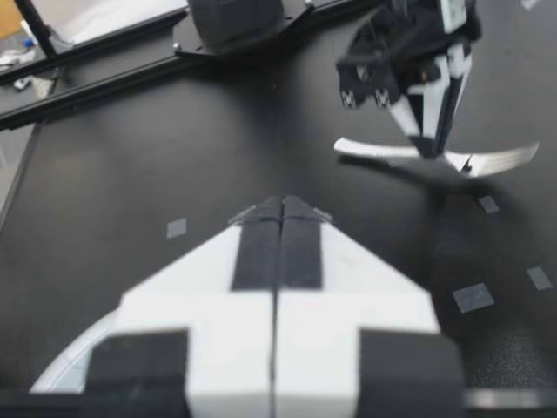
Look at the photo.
shallower of the fork at (x=496, y=160) and pixel (x=92, y=177)	The fork at (x=496, y=160)
Euclidean distance the fork at (x=496, y=160) to pixel (x=393, y=64)	6 inches
depth reading for pixel (x=52, y=354)	17 inches
pixel (x=313, y=76) or pixel (x=120, y=282) in front	Pixel (x=120, y=282)
pixel (x=459, y=235) depth value	16 inches
